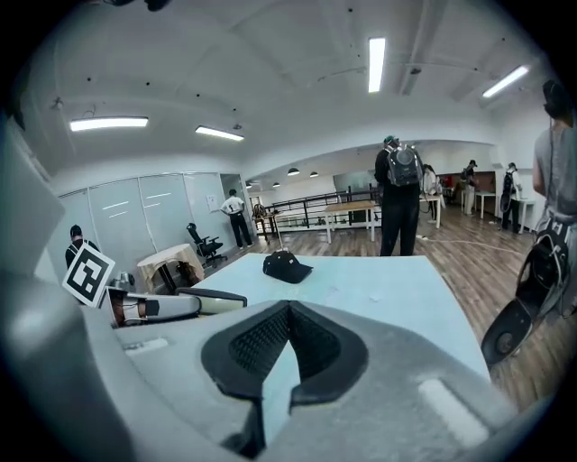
pixel 377,130 depth estimate (m) = 2.6
pixel 179,237 depth (m) = 2.7
pixel 273,217 depth (m) = 3.9
lens-to-pixel 325,148 distance (m) = 3.3
depth of pixel 296,152 (m) = 3.7
